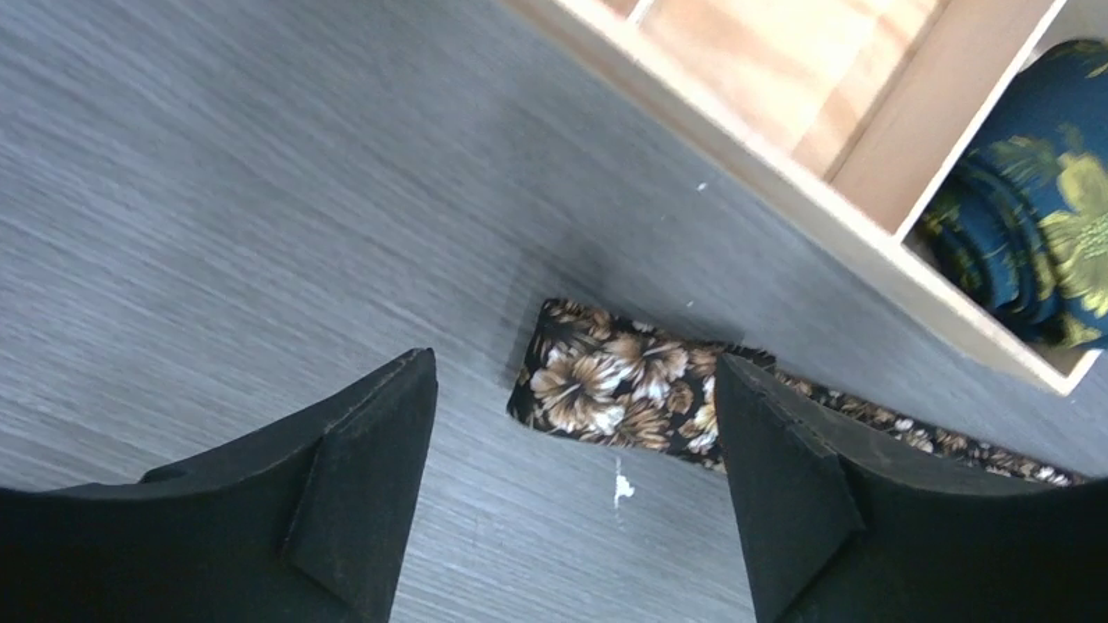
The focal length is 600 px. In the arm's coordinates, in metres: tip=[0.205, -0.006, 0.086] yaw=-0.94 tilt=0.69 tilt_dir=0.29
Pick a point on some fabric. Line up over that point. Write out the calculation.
Fabric: at (1044, 220)
Where the gripper would land: (522, 297)
Gap right in the picture ~ 0.150 m
Gap up in the picture ~ 0.031 m
Picture right, in the arm's axes = (cos(yaw), sin(yaw)) = (cos(-0.94), sin(-0.94)) = (0.590, -0.808)
Picture up, in the arm's axes = (-sin(yaw), cos(yaw)) = (0.808, 0.590)
Move = gap right * picture right + gap up * picture up = 0.150 * (0.590, -0.808) + 0.031 * (0.808, 0.590) = (0.114, -0.103) m
New position = tip + move = (0.205, -0.006) + (0.114, -0.103) = (0.319, -0.109) m
Length of the move = sqrt(0.114**2 + (-0.103)**2) = 0.154 m
Already lined up (within 0.02 m)? 0.154 >= 0.02, so no
